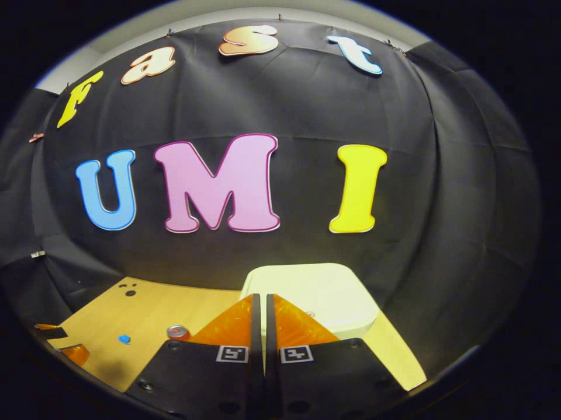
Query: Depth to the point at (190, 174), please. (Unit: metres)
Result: 0.457
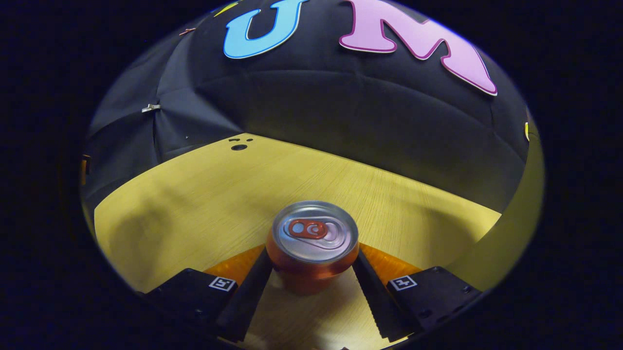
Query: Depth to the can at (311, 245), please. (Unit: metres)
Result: 0.083
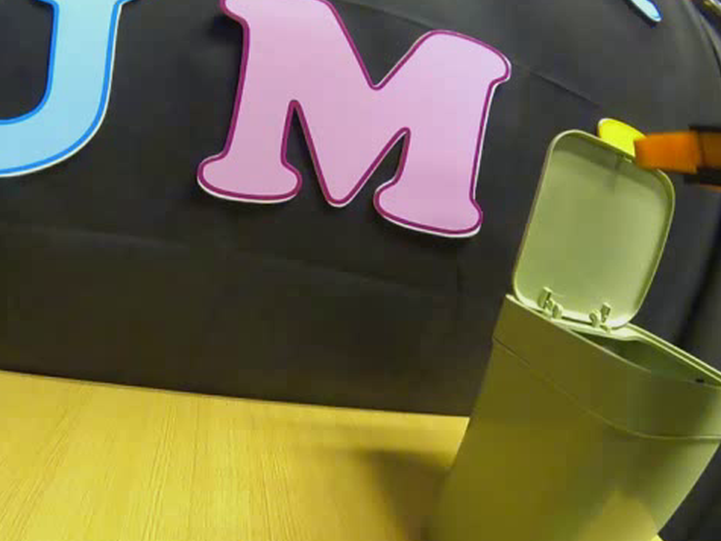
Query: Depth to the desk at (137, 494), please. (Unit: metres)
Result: 0.404
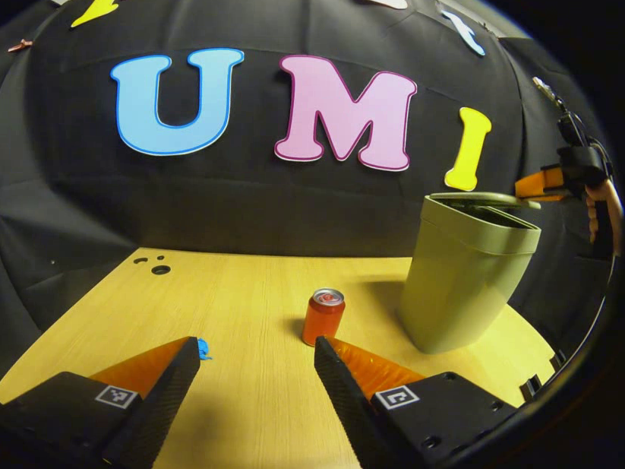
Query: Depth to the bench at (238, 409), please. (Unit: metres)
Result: 0.244
